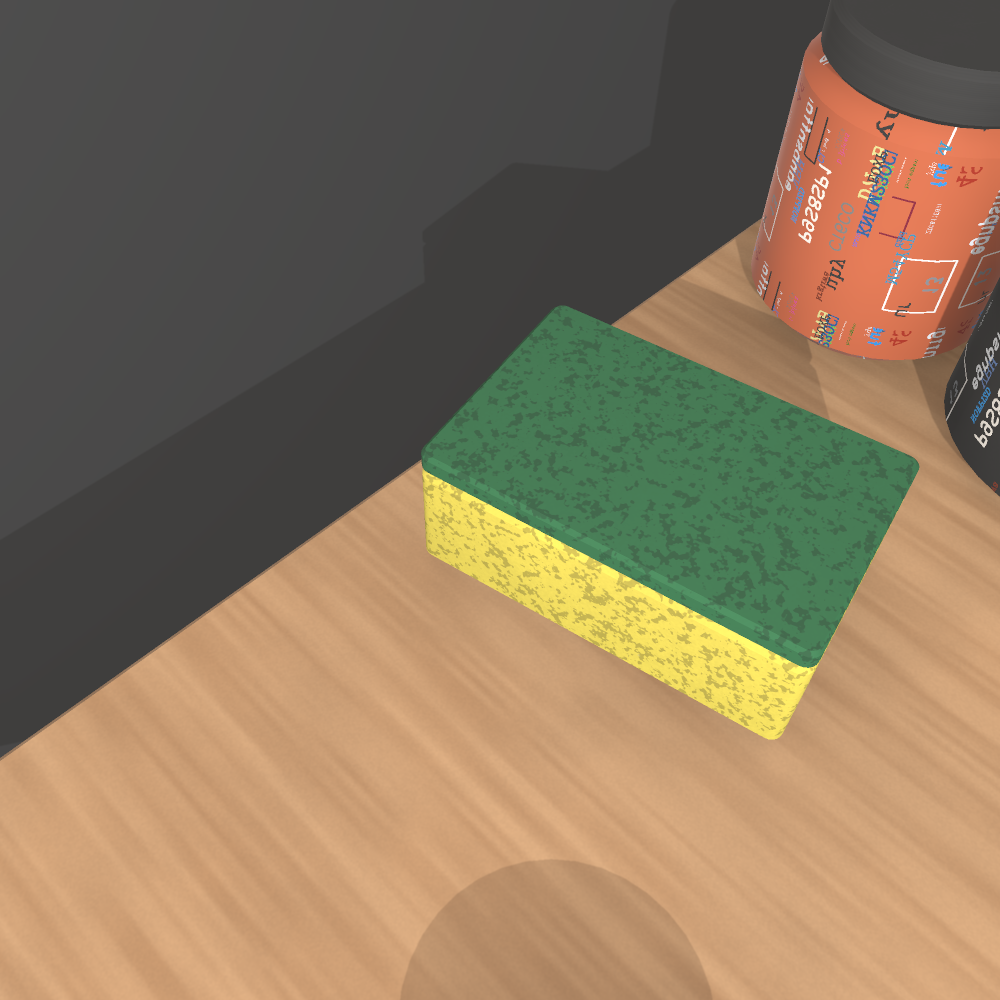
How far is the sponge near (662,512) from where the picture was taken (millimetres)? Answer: ~235 millimeters
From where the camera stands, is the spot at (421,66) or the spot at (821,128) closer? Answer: the spot at (821,128)
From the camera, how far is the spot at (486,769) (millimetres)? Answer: ~238 millimeters
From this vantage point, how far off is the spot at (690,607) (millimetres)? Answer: ~224 millimeters
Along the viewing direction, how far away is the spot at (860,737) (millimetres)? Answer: ~245 millimeters
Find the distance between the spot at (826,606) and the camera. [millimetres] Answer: ~220 millimeters
